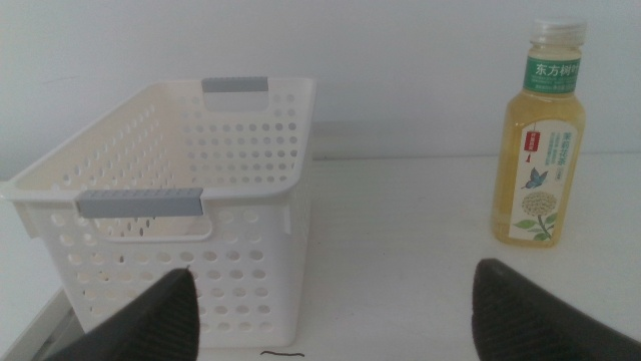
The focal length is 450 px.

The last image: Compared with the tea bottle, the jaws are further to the left in the image.
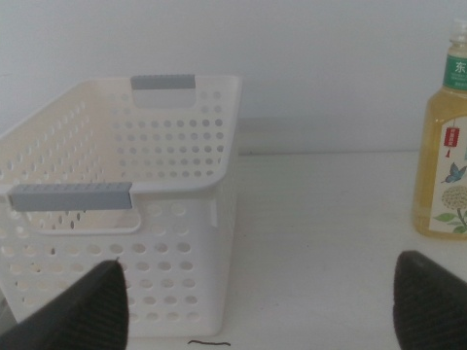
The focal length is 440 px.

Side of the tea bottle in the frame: right.
